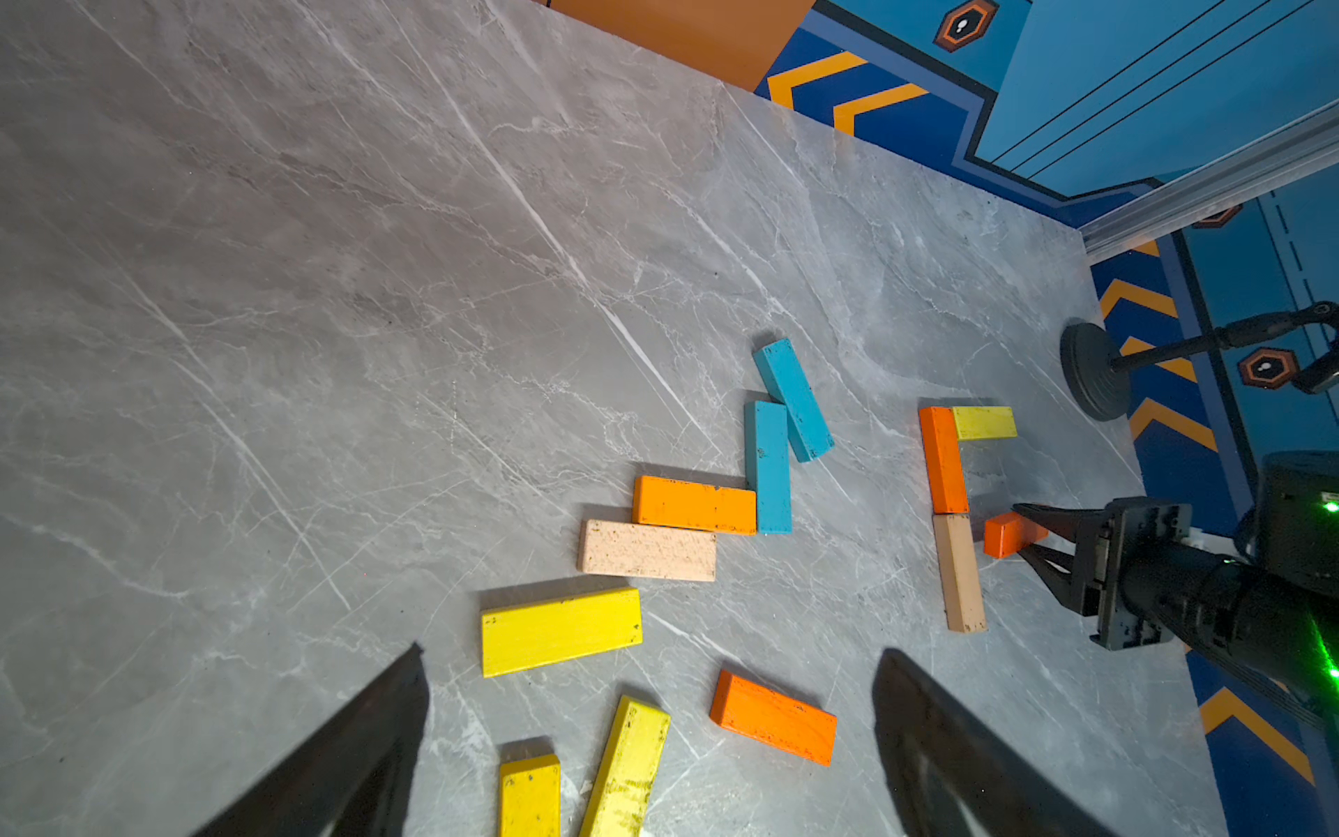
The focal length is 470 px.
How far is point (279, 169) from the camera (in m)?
0.264
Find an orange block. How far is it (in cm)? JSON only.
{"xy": [750, 710], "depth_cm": 29.0}
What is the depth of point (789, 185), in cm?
43.0
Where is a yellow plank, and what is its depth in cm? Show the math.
Pixel: (527, 780)
Opposite edges: (500, 795), (559, 795)
Size in pixels = 559 - 500 = 59 px
Real size ≈ 2.9 cm
Distance from the camera = focal length * real size / size in pixels = 470 * 2.9 / 59 = 23.1 cm
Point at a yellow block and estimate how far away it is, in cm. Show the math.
Pixel: (565, 629)
Opposite edges: (482, 645), (641, 618)
Size in pixels = sqrt((641 - 482)^2 + (645 - 618)^2) = 161 px
Real size ≈ 8.6 cm
Distance from the camera = focal length * real size / size in pixels = 470 * 8.6 / 161 = 25.1 cm
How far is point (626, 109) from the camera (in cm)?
37.2
